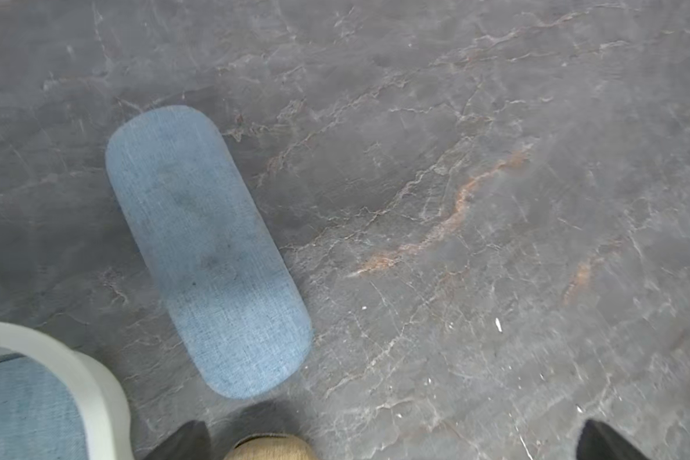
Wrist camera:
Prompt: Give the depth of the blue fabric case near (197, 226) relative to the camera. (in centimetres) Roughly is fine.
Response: 21 cm

